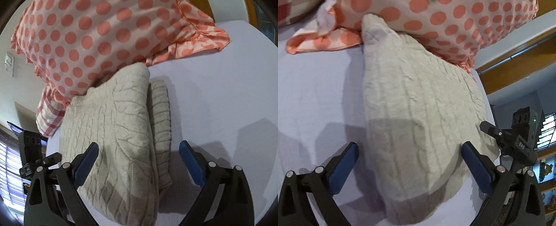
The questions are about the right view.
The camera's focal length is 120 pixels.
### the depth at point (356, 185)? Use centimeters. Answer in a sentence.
I'd estimate 9.5 cm.

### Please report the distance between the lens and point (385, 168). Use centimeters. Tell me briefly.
About 8.8 cm from the camera.

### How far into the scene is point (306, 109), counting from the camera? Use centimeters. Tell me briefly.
Around 8.1 cm.

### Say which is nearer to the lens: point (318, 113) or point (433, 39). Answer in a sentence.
It's point (318, 113).

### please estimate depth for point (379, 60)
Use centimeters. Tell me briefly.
Around 10.5 cm.

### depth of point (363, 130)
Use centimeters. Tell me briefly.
Close to 11.8 cm.

